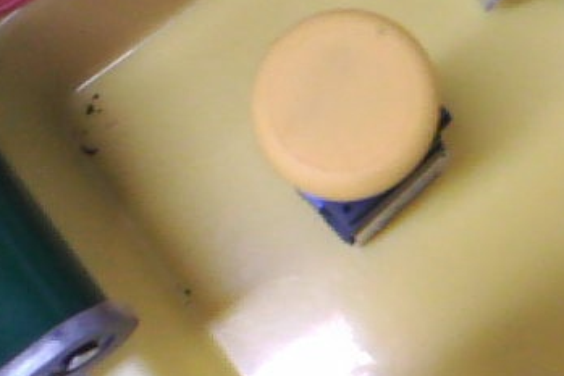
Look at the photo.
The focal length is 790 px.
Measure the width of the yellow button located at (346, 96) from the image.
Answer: roughly 38 mm
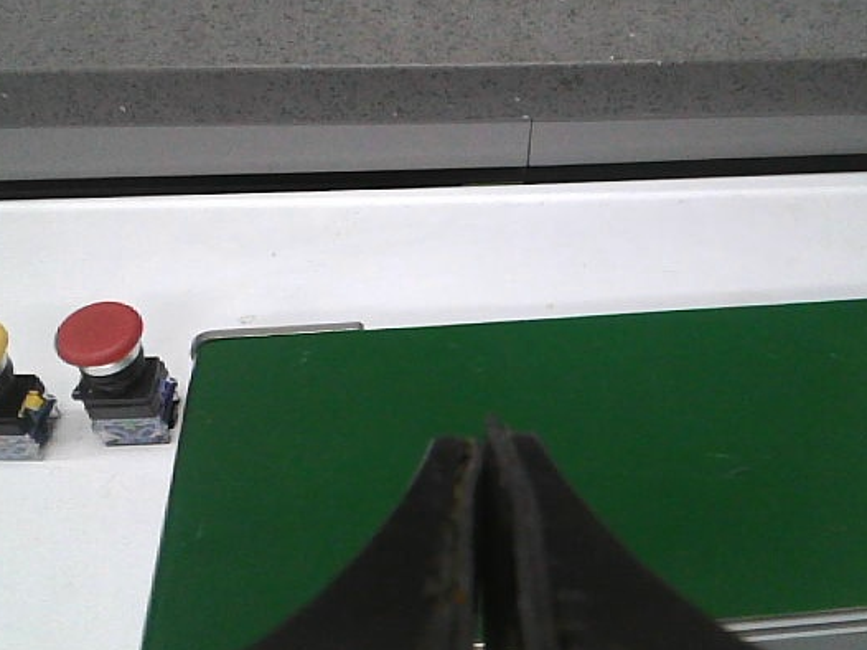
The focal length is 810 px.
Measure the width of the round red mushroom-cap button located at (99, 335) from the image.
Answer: roughly 37 mm
